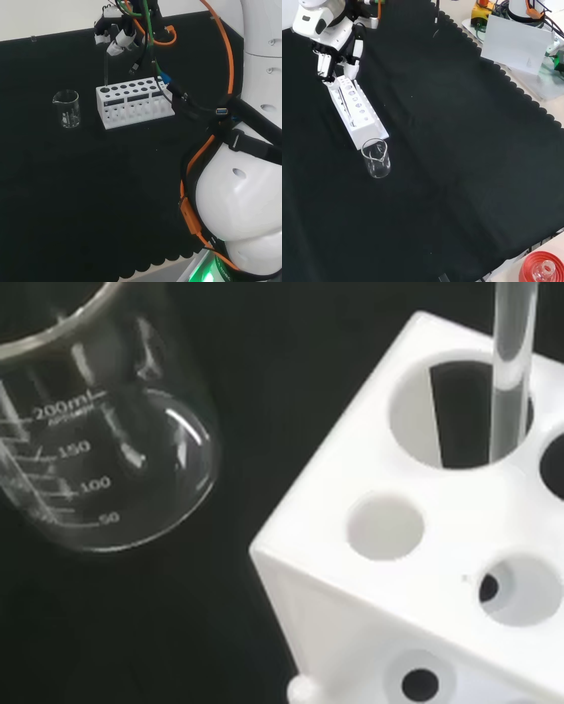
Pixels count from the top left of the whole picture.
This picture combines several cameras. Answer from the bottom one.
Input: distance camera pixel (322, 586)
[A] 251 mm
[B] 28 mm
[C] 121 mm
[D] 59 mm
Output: A
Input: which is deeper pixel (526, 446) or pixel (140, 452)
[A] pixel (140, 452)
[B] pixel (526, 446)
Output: A
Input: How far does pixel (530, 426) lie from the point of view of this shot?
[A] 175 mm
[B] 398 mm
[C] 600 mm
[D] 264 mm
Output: D
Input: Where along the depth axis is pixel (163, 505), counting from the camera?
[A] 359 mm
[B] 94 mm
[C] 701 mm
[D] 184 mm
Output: A
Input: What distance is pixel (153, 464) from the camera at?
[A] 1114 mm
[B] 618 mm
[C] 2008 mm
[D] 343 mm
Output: D
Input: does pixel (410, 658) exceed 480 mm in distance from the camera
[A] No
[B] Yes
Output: A
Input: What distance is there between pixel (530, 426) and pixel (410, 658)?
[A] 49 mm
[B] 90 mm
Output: B
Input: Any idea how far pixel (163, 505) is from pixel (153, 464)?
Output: 20 mm
